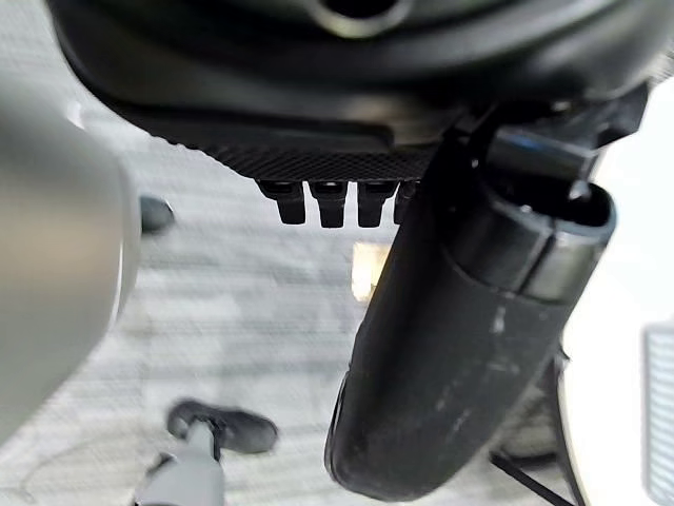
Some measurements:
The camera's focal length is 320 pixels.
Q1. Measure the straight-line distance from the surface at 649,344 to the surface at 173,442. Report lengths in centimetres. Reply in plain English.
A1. The distance separating the surface at 649,344 and the surface at 173,442 is roughly 71.8 centimetres.

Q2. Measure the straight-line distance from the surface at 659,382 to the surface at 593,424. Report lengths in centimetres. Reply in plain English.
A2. The distance separating the surface at 659,382 and the surface at 593,424 is roughly 9.5 centimetres.

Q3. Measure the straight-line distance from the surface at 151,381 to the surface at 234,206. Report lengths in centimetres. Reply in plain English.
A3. The distance separating the surface at 151,381 and the surface at 234,206 is roughly 33.9 centimetres.

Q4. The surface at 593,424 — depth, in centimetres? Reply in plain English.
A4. Looking through the camera, the surface at 593,424 is about 34.9 centimetres away.

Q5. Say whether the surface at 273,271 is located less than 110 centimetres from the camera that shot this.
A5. yes

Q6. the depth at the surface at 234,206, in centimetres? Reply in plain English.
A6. The distance between the lens and the surface at 234,206 is 59.9 centimetres.

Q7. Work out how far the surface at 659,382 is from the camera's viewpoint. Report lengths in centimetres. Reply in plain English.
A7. Along the camera's viewing axis, the surface at 659,382 is 36.0 centimetres out.

